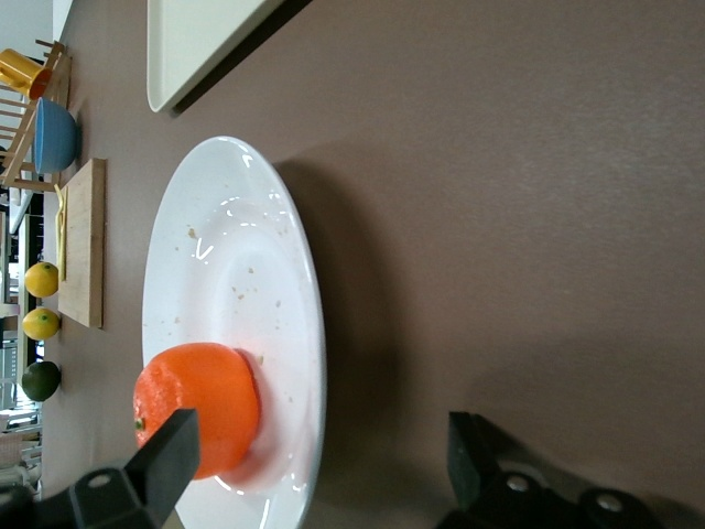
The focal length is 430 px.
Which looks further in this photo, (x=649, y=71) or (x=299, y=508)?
(x=299, y=508)

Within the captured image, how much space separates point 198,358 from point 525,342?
176mm

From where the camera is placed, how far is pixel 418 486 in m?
0.163

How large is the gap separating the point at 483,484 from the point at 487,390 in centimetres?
3.5

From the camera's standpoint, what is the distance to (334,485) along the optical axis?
201mm

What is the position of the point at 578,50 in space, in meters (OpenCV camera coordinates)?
(0.064, -0.062, 0.122)

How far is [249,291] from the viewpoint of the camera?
0.257m

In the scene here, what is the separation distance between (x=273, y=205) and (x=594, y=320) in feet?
0.480

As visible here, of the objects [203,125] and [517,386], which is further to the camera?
[203,125]

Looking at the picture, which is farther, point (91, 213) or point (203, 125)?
point (91, 213)

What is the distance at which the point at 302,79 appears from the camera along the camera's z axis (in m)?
0.228

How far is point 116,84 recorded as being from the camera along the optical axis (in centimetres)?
55.8

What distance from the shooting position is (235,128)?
0.289 metres

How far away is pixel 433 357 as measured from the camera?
0.522 ft

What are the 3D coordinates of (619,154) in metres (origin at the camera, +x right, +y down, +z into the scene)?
(0.071, -0.030, 0.113)

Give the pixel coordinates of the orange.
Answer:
(203, 417)

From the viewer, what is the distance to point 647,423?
0.353 ft

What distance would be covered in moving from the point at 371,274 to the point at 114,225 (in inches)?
19.31
